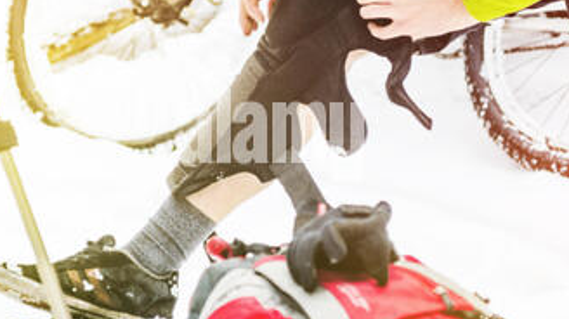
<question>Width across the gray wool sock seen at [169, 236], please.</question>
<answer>0.08 m</answer>
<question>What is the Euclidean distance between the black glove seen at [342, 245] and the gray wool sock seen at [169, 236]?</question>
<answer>0.33 m</answer>
